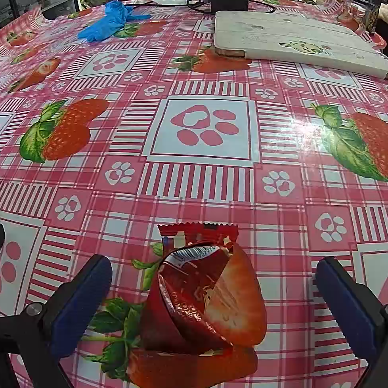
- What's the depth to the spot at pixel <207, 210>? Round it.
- 13 cm
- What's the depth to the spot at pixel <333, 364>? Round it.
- 8 cm
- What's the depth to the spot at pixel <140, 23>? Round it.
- 33 cm
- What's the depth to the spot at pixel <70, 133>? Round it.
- 17 cm
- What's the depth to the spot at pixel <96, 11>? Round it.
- 45 cm
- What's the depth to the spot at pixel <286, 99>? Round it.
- 18 cm
